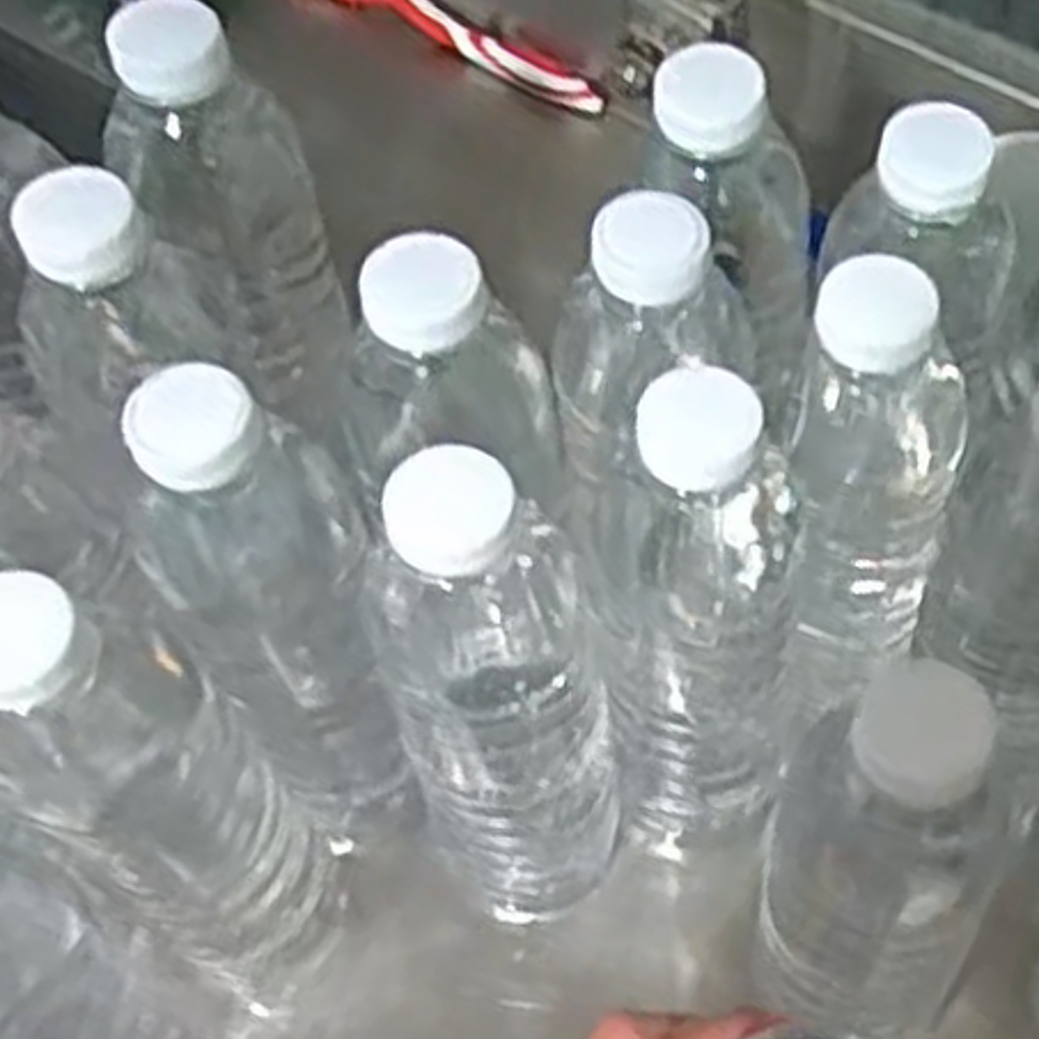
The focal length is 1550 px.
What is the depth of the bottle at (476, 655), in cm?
45.6
